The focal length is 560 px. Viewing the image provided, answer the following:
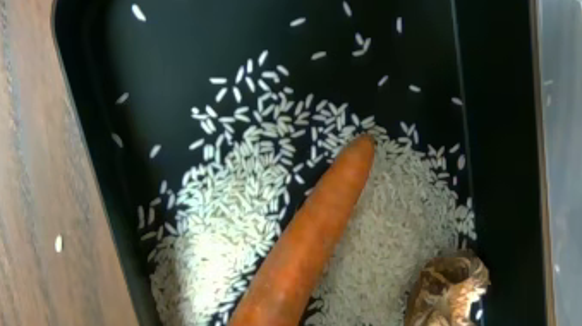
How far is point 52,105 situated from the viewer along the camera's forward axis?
0.215 metres

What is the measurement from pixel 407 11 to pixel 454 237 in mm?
118

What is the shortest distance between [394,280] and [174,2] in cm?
16.5

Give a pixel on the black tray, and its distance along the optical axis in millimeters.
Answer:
(100, 131), 216 millimeters

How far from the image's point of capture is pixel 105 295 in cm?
23.4

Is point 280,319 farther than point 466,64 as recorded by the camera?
No

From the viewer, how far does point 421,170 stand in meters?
0.273

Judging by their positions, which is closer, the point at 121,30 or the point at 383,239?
the point at 121,30

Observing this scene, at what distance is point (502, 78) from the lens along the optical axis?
0.255 meters

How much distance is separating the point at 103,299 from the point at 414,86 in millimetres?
168

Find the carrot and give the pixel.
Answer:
(289, 277)

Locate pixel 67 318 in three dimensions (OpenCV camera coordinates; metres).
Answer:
(-0.091, 0.063, 0.230)

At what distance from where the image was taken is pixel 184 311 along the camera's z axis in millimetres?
242

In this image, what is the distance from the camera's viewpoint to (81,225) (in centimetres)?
22.6

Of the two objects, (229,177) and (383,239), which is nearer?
(229,177)

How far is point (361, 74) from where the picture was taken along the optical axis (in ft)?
0.833

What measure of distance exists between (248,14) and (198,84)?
3.5cm

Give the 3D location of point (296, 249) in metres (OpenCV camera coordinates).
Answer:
(0.003, 0.037, 0.237)

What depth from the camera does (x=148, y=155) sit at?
0.747ft
